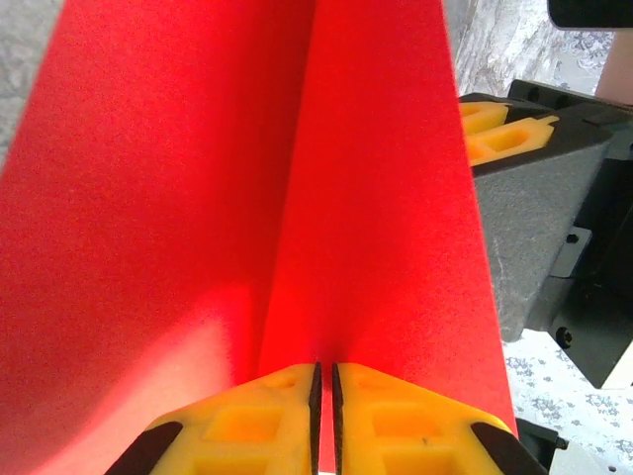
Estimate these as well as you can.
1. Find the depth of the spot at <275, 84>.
8.4 centimetres
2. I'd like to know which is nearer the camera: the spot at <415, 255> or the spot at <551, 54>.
the spot at <415, 255>
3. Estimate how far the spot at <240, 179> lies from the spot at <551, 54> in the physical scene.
47.1 centimetres
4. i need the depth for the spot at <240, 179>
8.5 centimetres
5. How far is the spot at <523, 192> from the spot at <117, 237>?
8.6 centimetres
